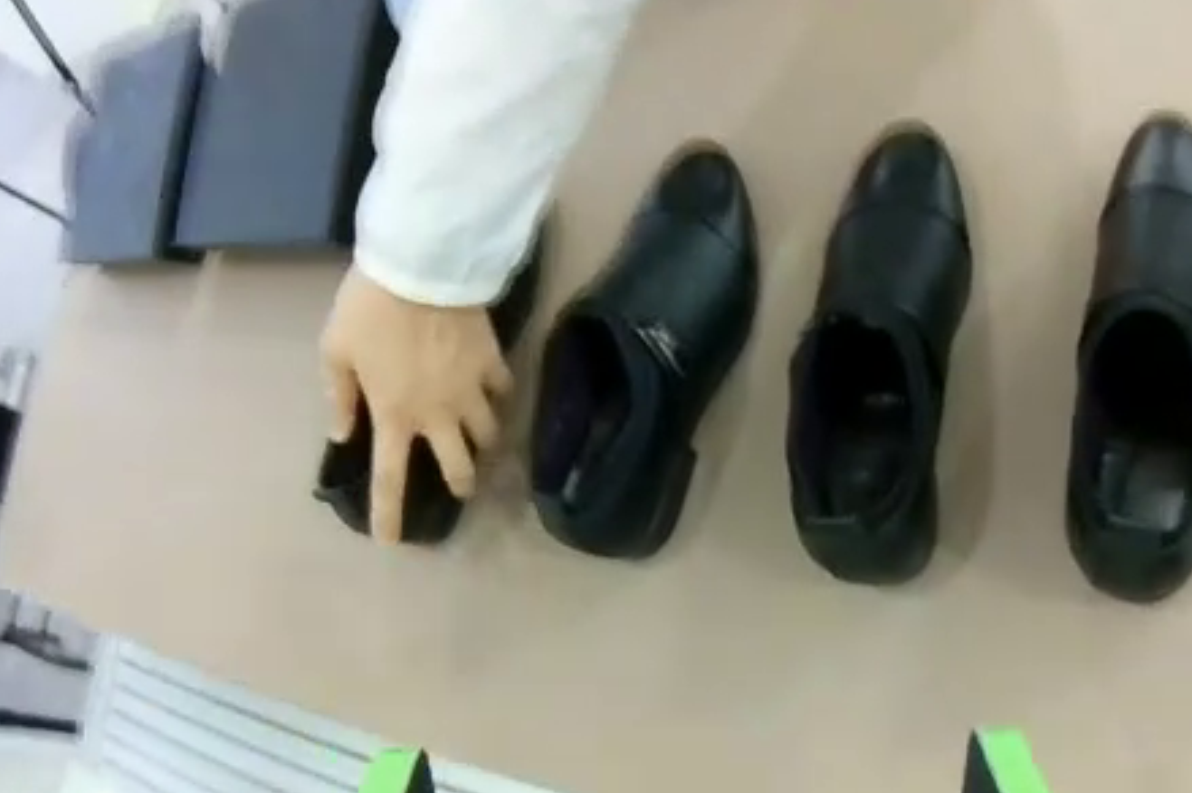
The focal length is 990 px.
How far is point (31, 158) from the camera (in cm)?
333.6
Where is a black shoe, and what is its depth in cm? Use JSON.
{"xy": [897, 270], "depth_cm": 49.3}
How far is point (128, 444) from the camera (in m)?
0.848
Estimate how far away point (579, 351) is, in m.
0.542
